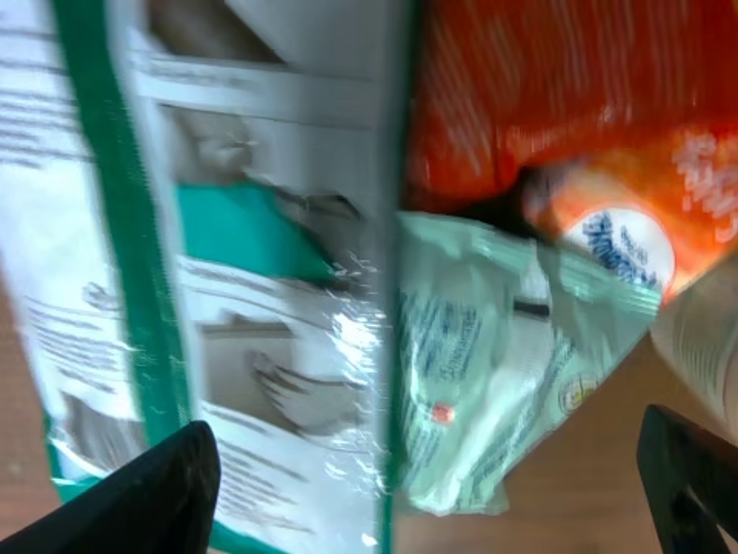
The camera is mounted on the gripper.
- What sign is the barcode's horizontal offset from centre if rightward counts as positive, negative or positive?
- Negative
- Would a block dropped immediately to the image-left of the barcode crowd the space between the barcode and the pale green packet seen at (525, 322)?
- No
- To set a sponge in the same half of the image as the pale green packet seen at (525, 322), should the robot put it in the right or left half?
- Right
